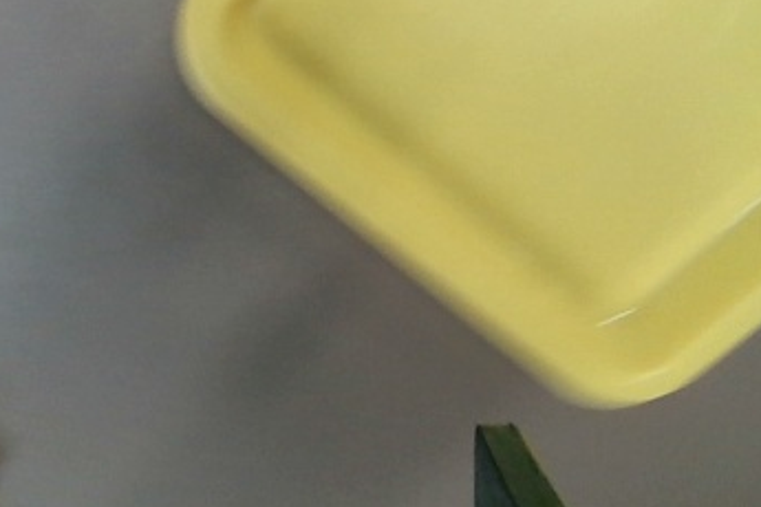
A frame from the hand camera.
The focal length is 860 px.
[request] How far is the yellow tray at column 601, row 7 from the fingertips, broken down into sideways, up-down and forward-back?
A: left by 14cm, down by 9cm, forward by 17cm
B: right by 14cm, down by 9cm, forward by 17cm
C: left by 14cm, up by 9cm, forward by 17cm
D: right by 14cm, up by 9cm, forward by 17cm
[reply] D
